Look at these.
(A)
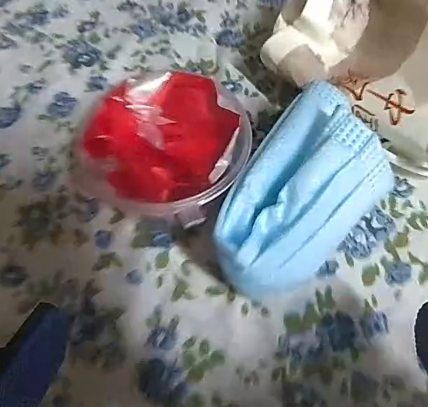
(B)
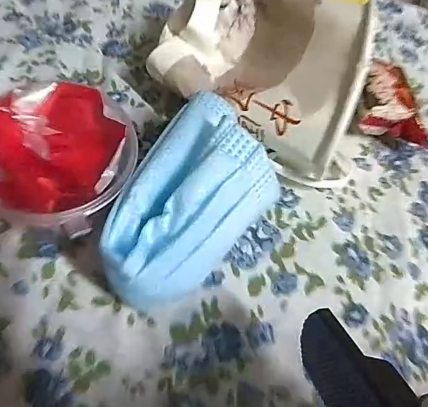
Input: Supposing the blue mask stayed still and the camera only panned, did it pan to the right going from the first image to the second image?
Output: yes
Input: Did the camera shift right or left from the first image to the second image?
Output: right
